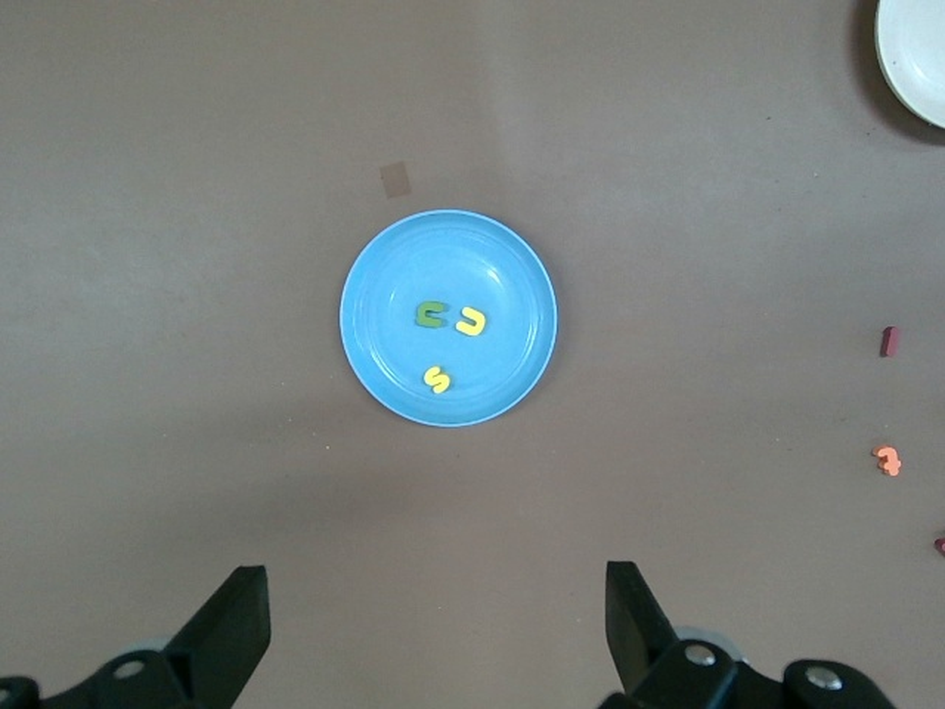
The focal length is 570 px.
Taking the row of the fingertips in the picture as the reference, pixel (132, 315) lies above it.
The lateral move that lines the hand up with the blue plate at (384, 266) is 3.0in to the left.
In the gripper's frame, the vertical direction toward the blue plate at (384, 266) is up.
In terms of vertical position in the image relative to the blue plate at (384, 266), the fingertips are further down.
